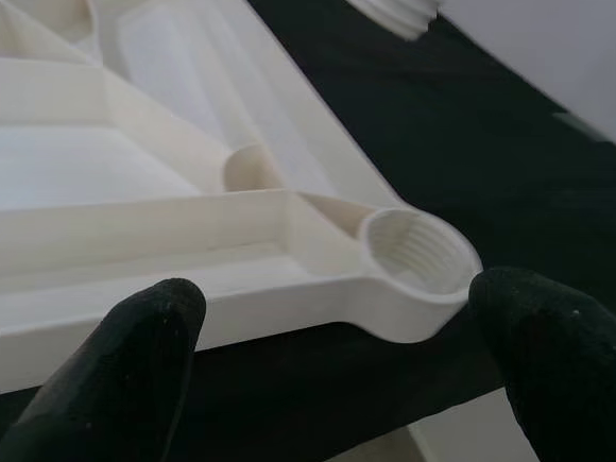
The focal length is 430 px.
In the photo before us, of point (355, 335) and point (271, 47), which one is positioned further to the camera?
point (271, 47)

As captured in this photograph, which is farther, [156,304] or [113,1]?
[113,1]

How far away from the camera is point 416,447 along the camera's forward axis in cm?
85.9

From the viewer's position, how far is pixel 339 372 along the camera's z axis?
176mm

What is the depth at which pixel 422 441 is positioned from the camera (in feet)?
2.777

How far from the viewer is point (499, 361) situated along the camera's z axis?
88 mm

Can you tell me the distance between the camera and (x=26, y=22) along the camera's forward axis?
9.53 inches

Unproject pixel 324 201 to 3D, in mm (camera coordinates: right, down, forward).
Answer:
(7, -12, 183)

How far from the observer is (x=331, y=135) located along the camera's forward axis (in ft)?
0.729

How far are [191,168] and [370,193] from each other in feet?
0.283

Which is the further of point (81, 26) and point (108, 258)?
point (81, 26)

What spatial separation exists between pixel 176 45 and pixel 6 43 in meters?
0.094

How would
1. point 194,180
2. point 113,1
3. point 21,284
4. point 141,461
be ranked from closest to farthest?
point 141,461 < point 21,284 < point 194,180 < point 113,1

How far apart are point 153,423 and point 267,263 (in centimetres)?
11.5

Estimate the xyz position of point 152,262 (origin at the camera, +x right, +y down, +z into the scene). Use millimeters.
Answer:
(-62, 13, 174)

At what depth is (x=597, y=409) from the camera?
6.3 centimetres

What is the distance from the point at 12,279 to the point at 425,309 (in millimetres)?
150

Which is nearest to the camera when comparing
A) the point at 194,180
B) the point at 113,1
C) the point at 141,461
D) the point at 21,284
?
the point at 141,461

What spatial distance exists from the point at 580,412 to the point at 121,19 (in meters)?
0.333

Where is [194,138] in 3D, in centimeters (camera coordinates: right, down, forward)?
(-5.3, -4.3, 20.4)

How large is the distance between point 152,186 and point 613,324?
189 millimetres

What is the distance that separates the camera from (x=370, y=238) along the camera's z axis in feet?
0.575

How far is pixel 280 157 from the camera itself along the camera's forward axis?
0.214 meters
